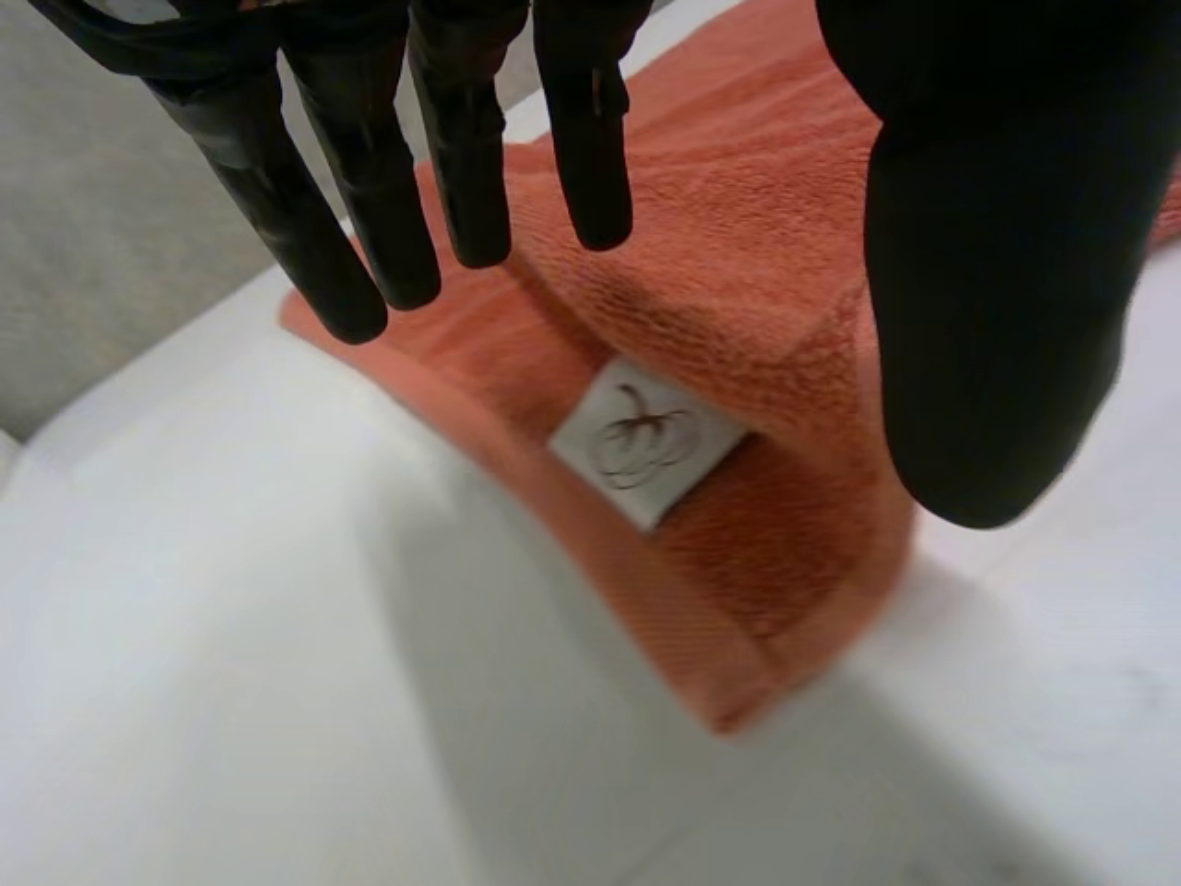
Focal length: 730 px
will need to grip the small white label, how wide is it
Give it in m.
0.034 meters
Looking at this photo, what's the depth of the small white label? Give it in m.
0.182 meters
